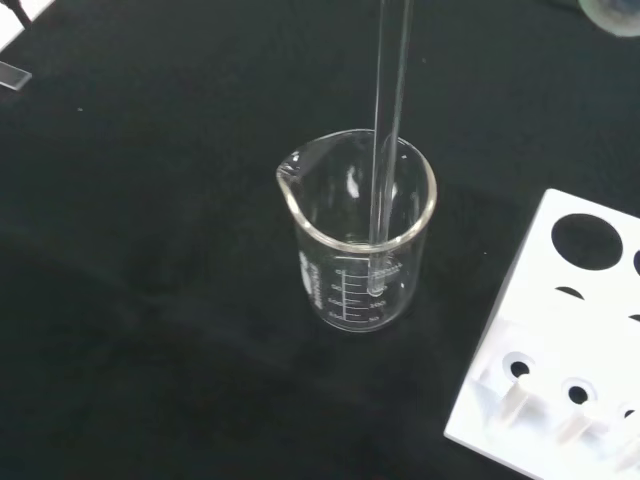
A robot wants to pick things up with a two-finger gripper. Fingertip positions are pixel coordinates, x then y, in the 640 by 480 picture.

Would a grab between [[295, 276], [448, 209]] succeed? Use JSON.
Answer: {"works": true}

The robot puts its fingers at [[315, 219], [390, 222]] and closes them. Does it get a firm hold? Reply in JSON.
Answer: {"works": false, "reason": "too_narrow"}

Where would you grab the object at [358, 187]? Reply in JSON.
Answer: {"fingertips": [[262, 217], [445, 224]]}

